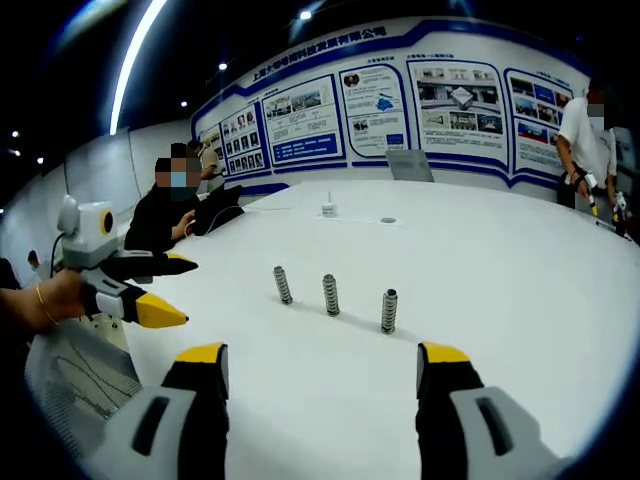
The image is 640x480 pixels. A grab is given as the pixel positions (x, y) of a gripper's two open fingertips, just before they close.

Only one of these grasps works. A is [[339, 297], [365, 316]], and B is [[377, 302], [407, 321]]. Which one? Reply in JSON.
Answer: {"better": "B", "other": "misses"}

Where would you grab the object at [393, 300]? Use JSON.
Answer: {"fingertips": [[373, 312], [405, 314]]}

